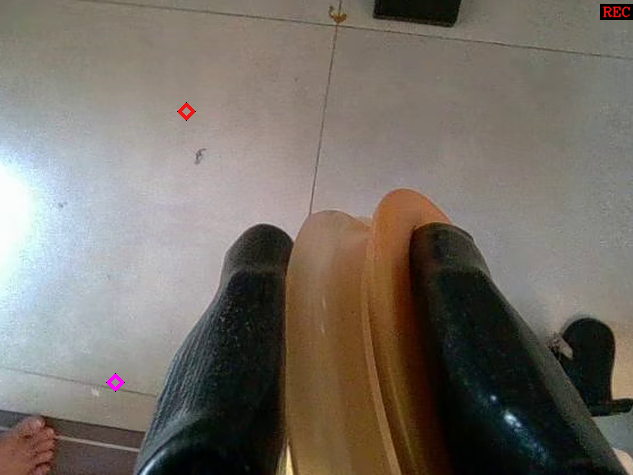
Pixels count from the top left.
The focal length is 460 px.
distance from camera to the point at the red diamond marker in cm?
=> ~66.5 cm
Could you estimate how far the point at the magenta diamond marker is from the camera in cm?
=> ~71.5 cm
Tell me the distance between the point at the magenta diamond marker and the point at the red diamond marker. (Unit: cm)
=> ~43.0 cm
